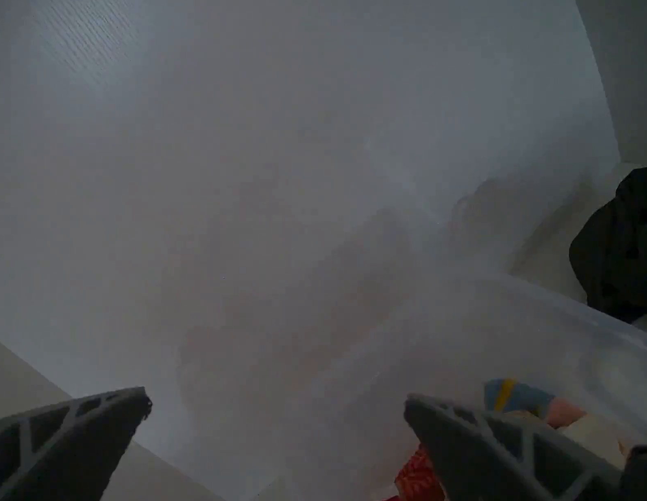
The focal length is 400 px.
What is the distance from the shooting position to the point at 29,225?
14.96 inches

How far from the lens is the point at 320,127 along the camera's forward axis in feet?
1.622

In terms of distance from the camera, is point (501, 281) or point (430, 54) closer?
point (430, 54)

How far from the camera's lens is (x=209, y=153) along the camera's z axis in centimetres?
44.5

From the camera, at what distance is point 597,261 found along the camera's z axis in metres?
0.534

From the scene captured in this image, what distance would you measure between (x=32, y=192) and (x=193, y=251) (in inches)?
7.42

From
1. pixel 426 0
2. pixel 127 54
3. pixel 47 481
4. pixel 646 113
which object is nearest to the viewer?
pixel 47 481

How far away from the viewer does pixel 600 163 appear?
0.731m

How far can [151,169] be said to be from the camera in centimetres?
42.2

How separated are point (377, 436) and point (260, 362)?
216mm

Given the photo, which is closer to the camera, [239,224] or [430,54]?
[239,224]

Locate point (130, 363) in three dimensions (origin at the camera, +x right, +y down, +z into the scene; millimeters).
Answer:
(-245, 142, 468)

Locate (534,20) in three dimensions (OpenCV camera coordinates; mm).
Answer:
(323, -349, 584)

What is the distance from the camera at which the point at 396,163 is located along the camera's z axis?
552 millimetres

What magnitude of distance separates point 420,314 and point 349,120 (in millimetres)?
324

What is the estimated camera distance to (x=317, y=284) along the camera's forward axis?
1.813ft

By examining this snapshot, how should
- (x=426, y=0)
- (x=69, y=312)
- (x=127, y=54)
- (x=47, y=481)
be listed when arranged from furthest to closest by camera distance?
1. (x=426, y=0)
2. (x=69, y=312)
3. (x=127, y=54)
4. (x=47, y=481)

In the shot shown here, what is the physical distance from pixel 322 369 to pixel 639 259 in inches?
18.11

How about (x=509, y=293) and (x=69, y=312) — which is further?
(x=509, y=293)

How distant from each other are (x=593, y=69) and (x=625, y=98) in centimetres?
7.4

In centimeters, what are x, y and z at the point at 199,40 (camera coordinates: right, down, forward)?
(-12.8, -22.6, 40.9)

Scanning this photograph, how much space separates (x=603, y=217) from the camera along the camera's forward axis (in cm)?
57.5

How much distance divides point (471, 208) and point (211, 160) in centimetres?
39.9
